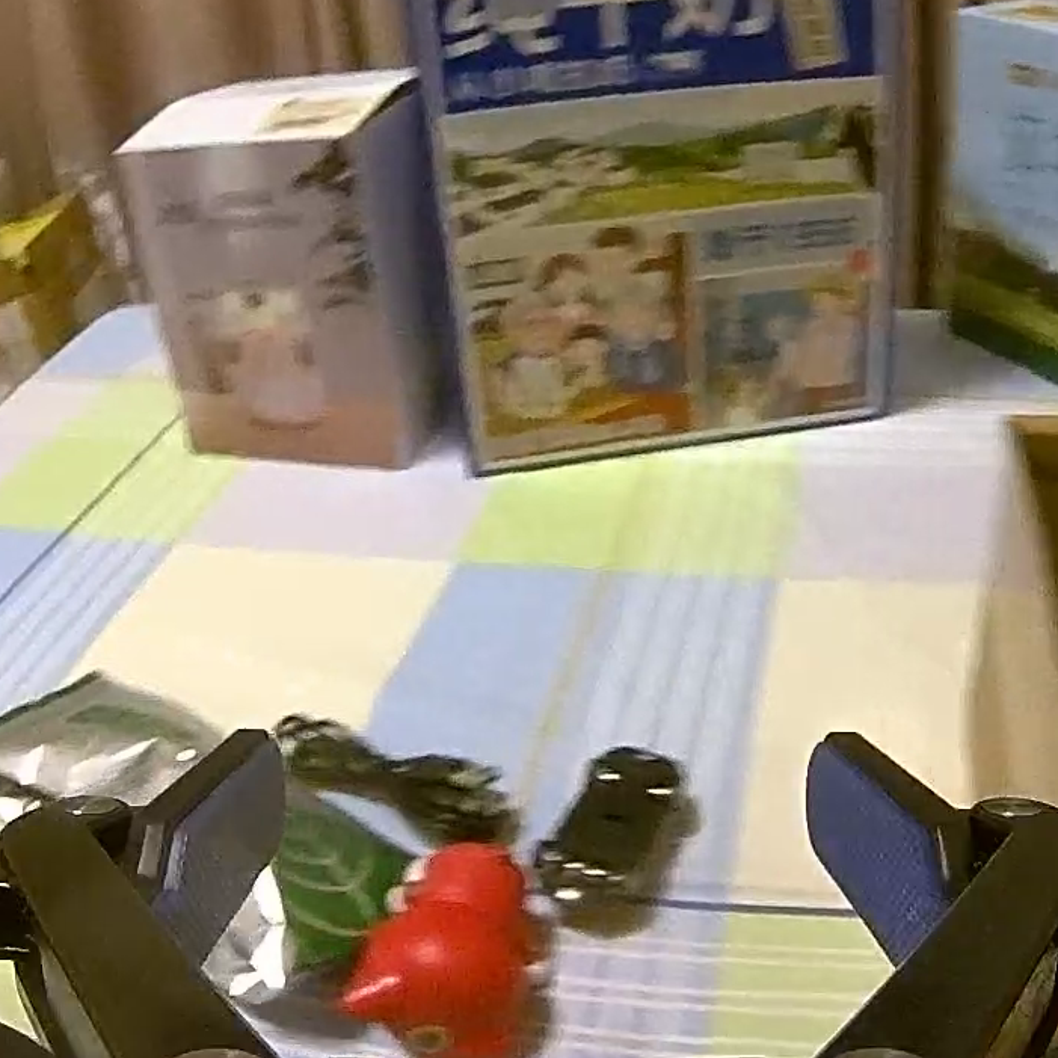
Distance (the small black car at 602,850, the red toy at 452,966) - 3 inches
depth at the red toy - 11 inches
